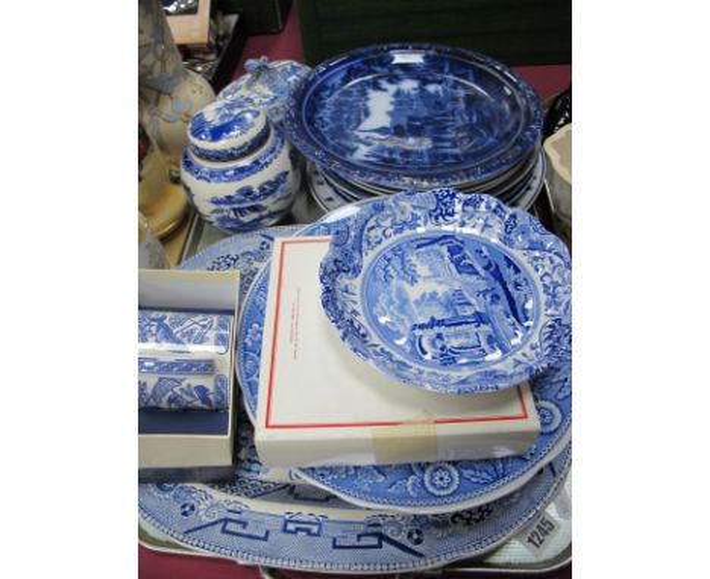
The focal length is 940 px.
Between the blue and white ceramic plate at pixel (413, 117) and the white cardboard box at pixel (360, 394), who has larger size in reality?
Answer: the blue and white ceramic plate
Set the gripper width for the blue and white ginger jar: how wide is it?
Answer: 12.1 centimeters
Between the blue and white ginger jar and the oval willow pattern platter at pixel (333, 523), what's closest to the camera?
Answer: the oval willow pattern platter
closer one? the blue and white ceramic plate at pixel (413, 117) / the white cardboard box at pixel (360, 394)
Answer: the white cardboard box
